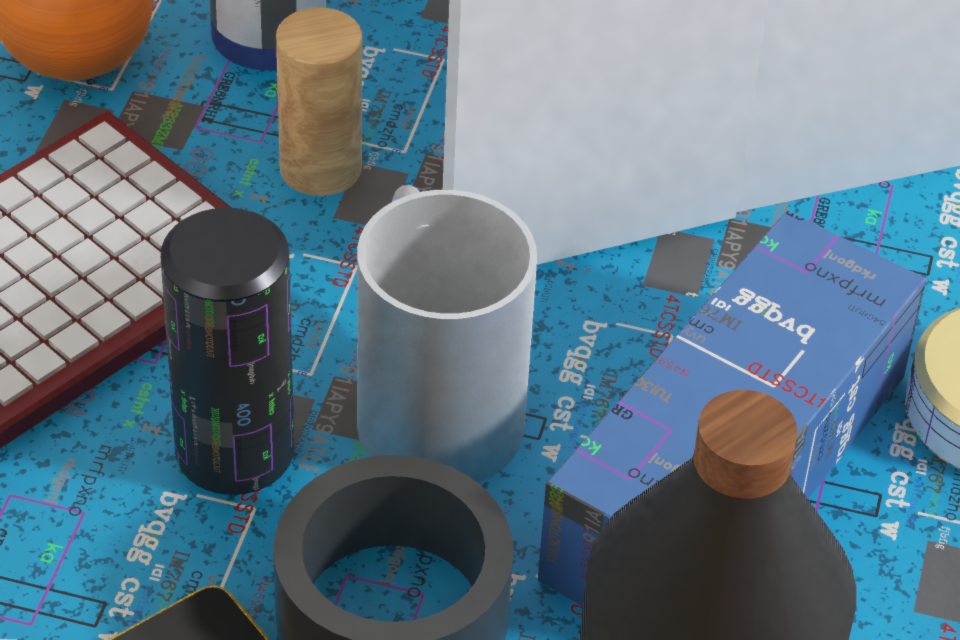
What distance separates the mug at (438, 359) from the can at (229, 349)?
Somewhere around 3.5 in.
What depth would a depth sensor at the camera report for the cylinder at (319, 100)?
Estimated at 49.6 in.
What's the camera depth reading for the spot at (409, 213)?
Roughly 45.5 in from the viewpoint.
